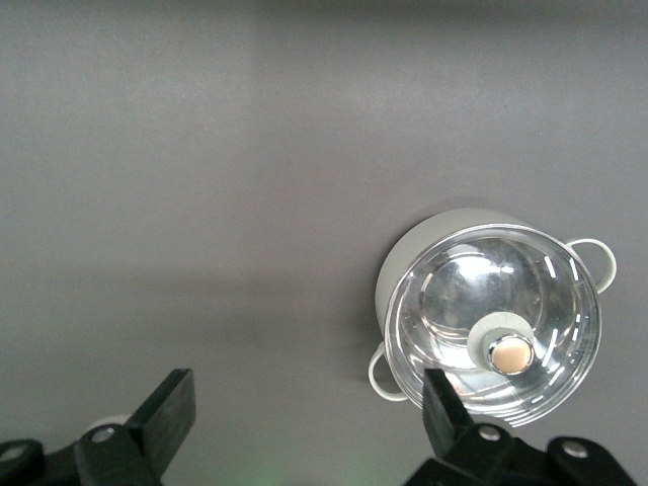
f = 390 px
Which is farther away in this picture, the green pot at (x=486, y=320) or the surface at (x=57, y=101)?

surface at (x=57, y=101)

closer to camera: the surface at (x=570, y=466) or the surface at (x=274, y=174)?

surface at (x=570, y=466)

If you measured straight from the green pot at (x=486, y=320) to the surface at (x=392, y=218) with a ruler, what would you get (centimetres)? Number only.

20.1

